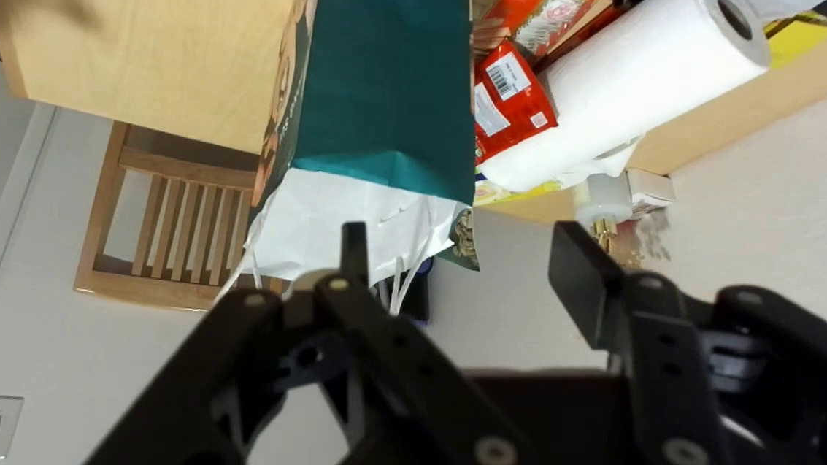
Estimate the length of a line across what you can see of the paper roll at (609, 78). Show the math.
Actual size ≈ 11.2 cm
Edges: (589, 38), (639, 134)
Size in the image = sqrt((639 - 589)^2 + (134 - 38)^2) = 108 px
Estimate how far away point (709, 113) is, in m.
0.696
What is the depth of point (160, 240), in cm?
128.2
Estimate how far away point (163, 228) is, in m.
1.296
